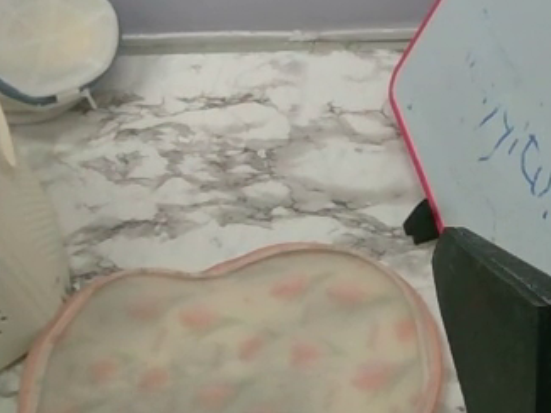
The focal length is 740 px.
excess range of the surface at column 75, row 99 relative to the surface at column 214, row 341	15.9 cm
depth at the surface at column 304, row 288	58.6 cm
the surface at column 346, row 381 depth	53.1 cm
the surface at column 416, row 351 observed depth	53.3 cm
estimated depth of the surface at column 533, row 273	11.8 cm
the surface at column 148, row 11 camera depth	82.5 cm
